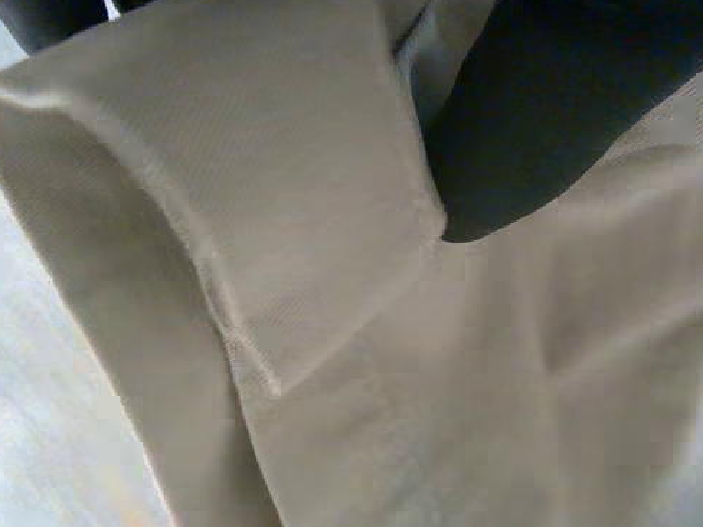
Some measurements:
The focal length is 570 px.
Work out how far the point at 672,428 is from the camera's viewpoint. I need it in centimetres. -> About 54.5 centimetres
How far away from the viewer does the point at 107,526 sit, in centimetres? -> About 54.2 centimetres
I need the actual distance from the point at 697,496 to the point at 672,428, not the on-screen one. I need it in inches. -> About 2.4 inches
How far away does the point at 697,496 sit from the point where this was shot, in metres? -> About 0.517 metres
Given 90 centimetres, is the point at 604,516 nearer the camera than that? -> Yes
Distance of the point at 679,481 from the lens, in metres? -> About 0.524 metres
